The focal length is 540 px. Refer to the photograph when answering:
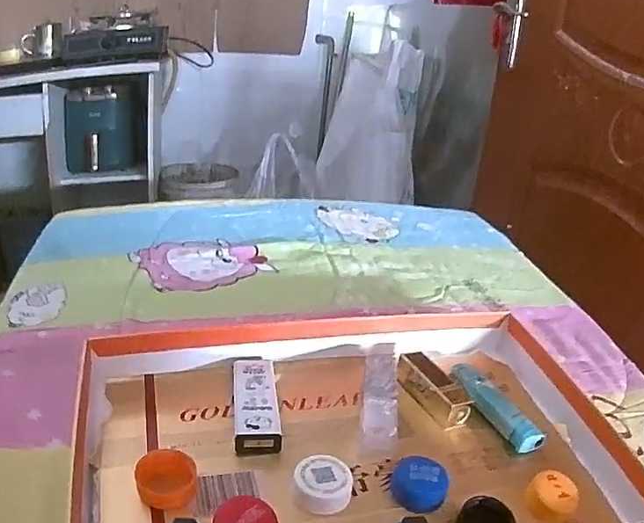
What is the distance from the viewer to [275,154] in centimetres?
135.0

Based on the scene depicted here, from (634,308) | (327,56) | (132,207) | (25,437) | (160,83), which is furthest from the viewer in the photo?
(327,56)

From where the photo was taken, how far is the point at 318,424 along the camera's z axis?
11.75 inches

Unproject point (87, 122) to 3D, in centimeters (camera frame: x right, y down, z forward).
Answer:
(-72.8, -47.8, 158.1)

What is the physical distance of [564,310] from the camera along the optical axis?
0.487 meters

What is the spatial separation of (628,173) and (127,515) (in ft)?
2.586

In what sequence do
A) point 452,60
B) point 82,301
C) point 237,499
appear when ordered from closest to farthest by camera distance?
1. point 237,499
2. point 82,301
3. point 452,60

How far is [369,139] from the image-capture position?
1491 millimetres

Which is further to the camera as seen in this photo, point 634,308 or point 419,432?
point 634,308

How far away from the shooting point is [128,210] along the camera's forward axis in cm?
60.3

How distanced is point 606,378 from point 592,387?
0.027 metres

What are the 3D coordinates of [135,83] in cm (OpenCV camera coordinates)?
(-56.4, -58.4, 157.2)

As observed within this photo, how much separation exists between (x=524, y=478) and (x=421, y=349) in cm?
12.4

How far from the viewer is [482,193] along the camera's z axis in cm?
113.6

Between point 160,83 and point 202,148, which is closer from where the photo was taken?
point 160,83

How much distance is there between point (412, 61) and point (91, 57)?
2.929ft

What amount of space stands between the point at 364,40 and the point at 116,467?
2078 mm

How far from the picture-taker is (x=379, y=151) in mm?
1487

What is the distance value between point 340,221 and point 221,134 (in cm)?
153.8

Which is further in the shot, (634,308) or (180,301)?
(634,308)

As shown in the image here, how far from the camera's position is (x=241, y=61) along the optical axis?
6.443 feet

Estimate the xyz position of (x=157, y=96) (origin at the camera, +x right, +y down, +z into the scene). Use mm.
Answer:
(-486, -524, 1548)

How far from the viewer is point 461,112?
161.5 centimetres
